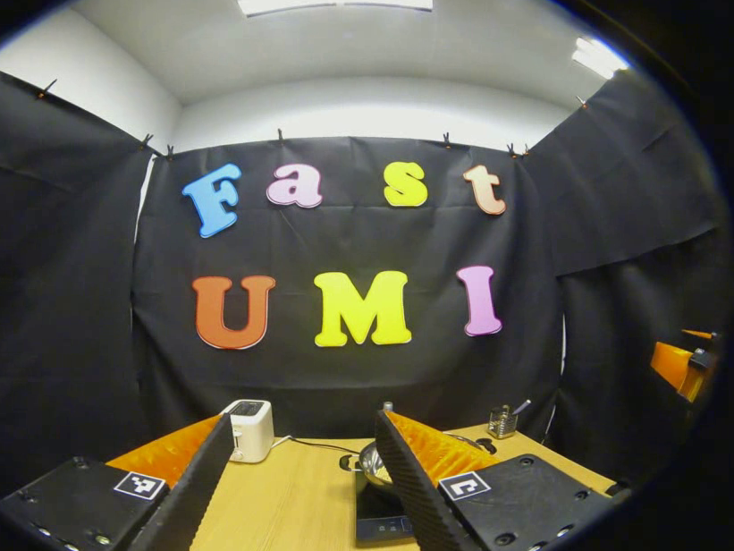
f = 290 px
(1) Could you estimate how far the spot at x=440, y=336 is from the camera? Reply in plain English.
Solution: Around 99.9 cm.
(2) Distance of the spot at x=207, y=248 from the lens? Reply in plain English.
Solution: The spot at x=207, y=248 sits about 99.8 cm away.
(3) Give me the depth of the spot at x=316, y=89. Reply in plain English.
Solution: That's 151.3 cm.
